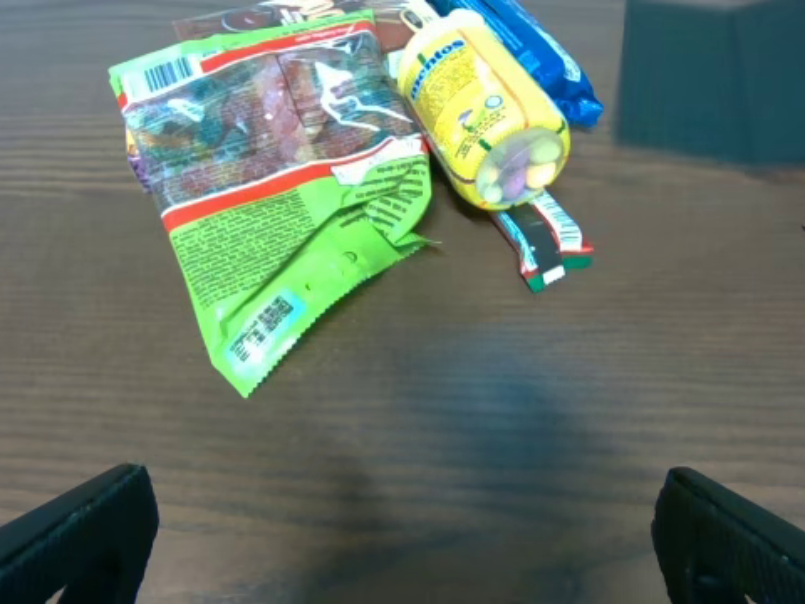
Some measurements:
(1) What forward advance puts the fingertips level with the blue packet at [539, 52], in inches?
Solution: 10.9 in
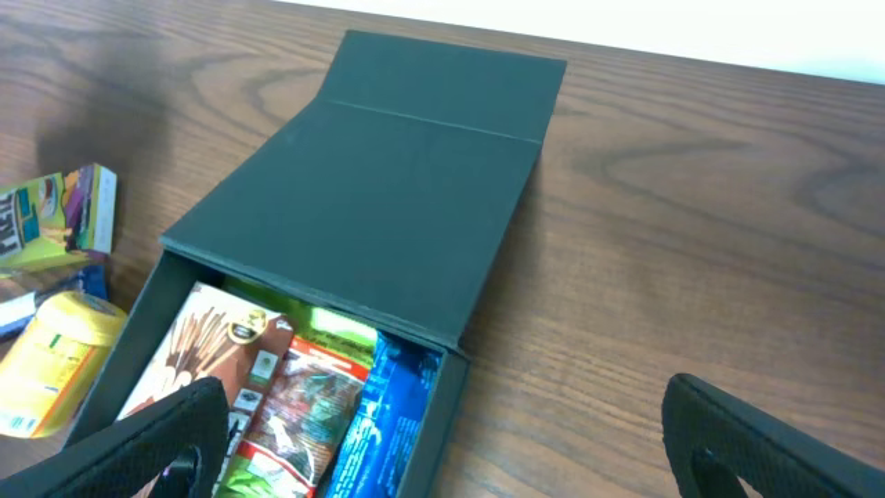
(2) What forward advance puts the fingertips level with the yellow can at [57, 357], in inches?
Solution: 6.8 in
